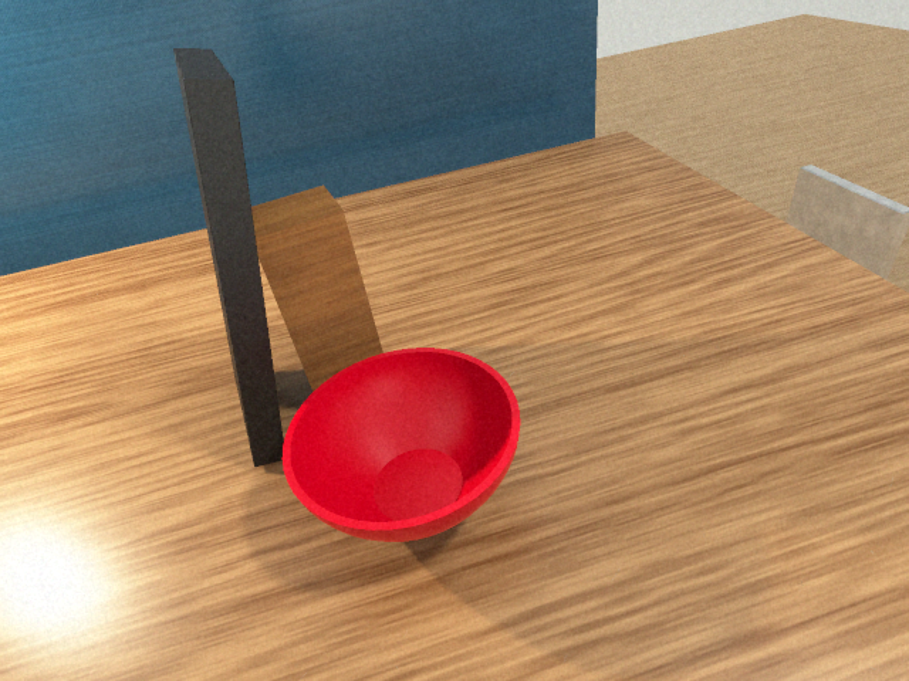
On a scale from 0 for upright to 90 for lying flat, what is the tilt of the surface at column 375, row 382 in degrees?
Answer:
about 23 degrees
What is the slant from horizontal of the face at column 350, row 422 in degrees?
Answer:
about 57 degrees
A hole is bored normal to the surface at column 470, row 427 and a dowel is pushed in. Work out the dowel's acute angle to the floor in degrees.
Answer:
about 39 degrees
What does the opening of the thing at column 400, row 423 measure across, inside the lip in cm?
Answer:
about 12.8 centimeters
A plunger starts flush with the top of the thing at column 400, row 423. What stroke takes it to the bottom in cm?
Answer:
about 5.6 centimeters
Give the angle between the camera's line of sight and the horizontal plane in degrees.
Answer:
about 38 degrees
